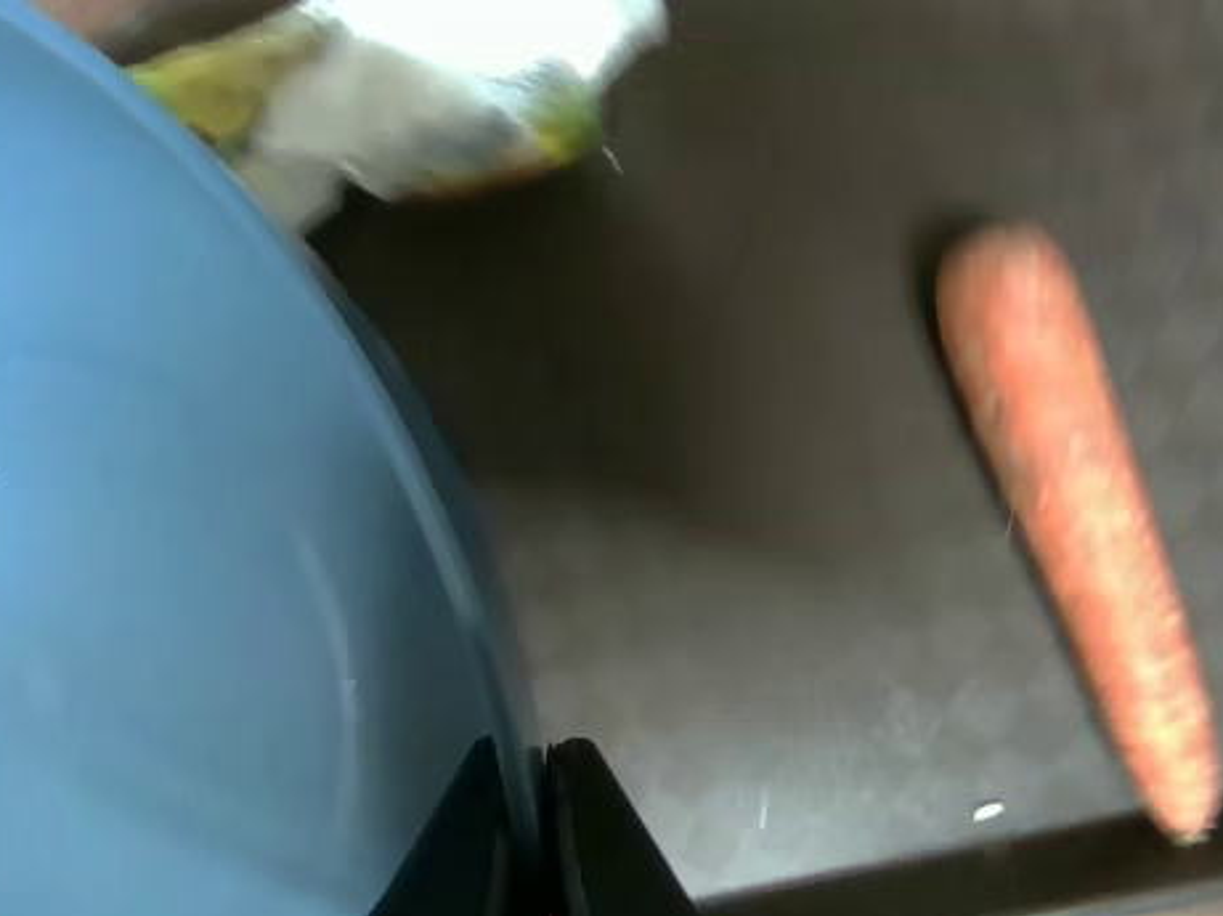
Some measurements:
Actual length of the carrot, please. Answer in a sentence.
It measures roughly 13.8 cm.
